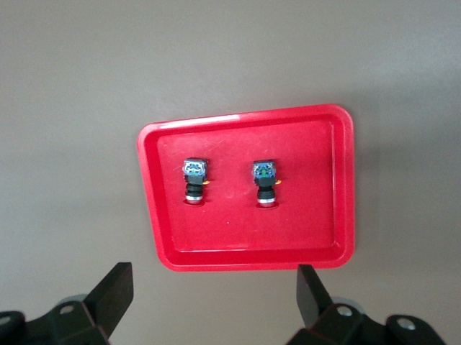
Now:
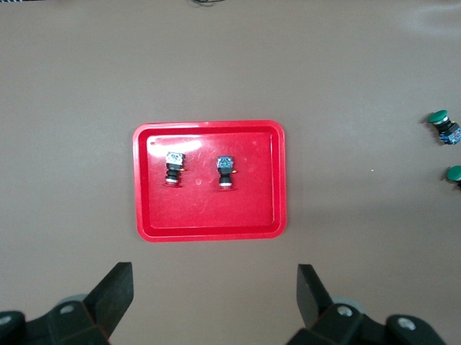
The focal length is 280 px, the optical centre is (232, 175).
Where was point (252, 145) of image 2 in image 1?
[303, 140]
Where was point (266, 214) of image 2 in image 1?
[324, 234]
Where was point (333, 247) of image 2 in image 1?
[422, 276]
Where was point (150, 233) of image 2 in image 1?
[175, 262]
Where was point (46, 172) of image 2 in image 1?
[46, 189]
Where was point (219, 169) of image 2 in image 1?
[256, 180]
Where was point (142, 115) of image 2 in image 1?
[147, 109]
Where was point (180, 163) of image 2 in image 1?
[202, 174]
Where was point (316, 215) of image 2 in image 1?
[399, 234]
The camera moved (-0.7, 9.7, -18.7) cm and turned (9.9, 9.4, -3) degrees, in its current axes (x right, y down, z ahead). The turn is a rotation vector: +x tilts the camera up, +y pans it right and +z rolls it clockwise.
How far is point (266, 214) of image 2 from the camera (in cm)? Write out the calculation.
Same point in image 1: (324, 234)
Lens distortion: small
Corrected for the turn = (324, 234) rotated by (-9.9, -9.4, 3) degrees = (274, 287)
Shift in y = 287 - 214 = 73 px
Pixels from centre = 287 - 175 = 112 px
Depth = (focal length * move down - pixels from centre * move ahead) / shift = (280 * 9.7 - 112 * (-18.7)) / 73 = (2716 - (-2094.4)) / 73 = 4810.4 / 73 = 65.9 cm
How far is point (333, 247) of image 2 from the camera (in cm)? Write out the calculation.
Same point in image 1: (422, 276)
Lens distortion: small
Corrected for the turn = (422, 276) rotated by (-9.9, -9.4, 3) degrees = (367, 331)
Shift in y = 331 - 247 = 84 px
Pixels from centre = 331 - 175 = 156 px
Depth = (focal length * move down - pixels from centre * move ahead) / shift = (280 * 9.7 - 156 * (-18.7)) / 84 = (2716 - (-2917.2)) / 84 = 5633.2 / 84 = 67.1 cm
